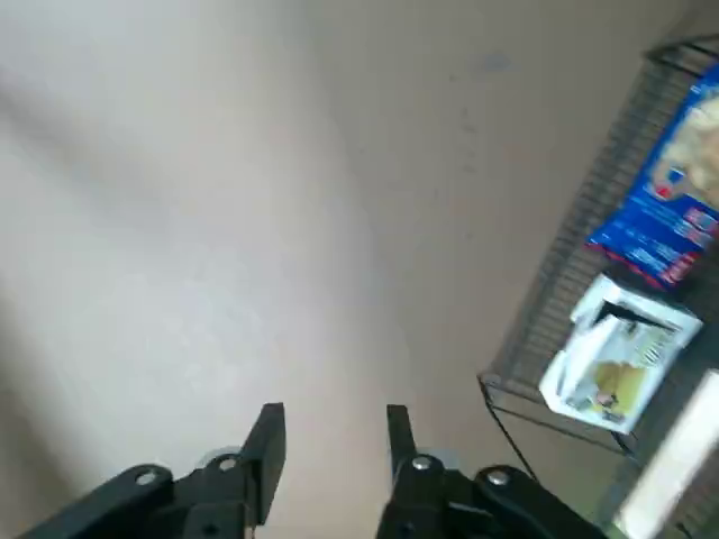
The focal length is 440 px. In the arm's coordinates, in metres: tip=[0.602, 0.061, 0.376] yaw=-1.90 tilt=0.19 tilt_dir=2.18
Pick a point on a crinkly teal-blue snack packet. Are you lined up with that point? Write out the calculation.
Crinkly teal-blue snack packet: pixel (663, 227)
Spot straight below the gripper: (390, 235)
Gap right in the picture ~ 0.268 m
Gap up in the picture ~ 0.022 m
Picture right, in the arm's axes = (cos(yaw), sin(yaw)) = (cos(-1.90), sin(-1.90)) = (-0.323, -0.946)
Picture up, in the arm's axes = (-sin(yaw), cos(yaw)) = (0.946, -0.323)
Move = gap right * picture right + gap up * picture up = 0.268 * (-0.323, -0.946) + 0.022 * (0.946, -0.323) = (-0.066, -0.261) m
New position = tip + move = (0.602, 0.061) + (-0.066, -0.261) = (0.536, -0.200) m
Distance to move = sqrt((-0.066)**2 + (-0.261)**2) = 0.269 m
Lined up (within 0.02 m)? 0.269 >= 0.02, so no
